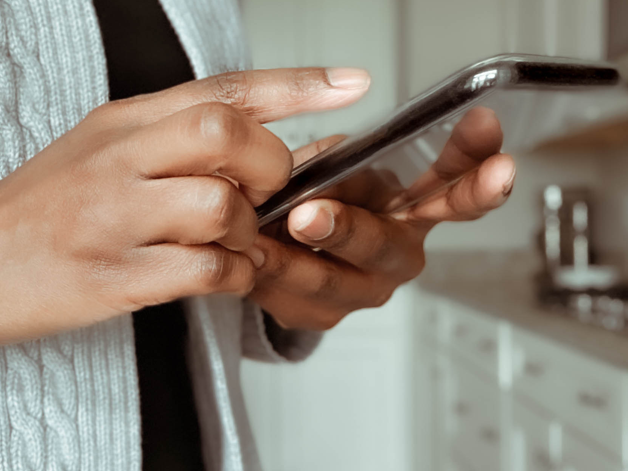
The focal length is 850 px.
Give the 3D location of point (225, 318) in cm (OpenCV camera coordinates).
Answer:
(-6, 5, 54)

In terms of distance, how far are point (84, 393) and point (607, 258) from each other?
2679mm

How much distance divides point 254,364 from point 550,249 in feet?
3.51

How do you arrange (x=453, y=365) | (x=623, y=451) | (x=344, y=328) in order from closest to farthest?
(x=623, y=451) < (x=453, y=365) < (x=344, y=328)

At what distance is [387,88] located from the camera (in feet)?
10.4

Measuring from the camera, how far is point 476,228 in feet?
10.1

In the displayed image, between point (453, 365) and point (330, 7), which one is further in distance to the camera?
point (330, 7)

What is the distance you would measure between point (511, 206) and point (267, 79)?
2835 millimetres

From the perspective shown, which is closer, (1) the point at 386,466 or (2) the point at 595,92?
(2) the point at 595,92

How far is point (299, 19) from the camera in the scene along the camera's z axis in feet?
10.4

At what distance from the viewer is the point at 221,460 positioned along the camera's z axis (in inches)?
21.3

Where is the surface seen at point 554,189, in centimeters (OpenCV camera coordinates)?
(79, -15, 291)

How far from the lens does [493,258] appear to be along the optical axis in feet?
10.2

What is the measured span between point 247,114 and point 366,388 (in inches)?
113

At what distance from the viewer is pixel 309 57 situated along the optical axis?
124 inches

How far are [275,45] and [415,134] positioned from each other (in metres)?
2.91

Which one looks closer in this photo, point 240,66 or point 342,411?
point 240,66

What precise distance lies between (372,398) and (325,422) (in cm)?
19

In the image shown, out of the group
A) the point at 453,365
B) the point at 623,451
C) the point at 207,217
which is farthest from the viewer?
the point at 453,365

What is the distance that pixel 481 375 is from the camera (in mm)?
2221

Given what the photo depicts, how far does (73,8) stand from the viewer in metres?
0.44

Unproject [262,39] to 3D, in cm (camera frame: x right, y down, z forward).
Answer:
(-19, -73, 317)

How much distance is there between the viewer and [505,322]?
6.46 ft
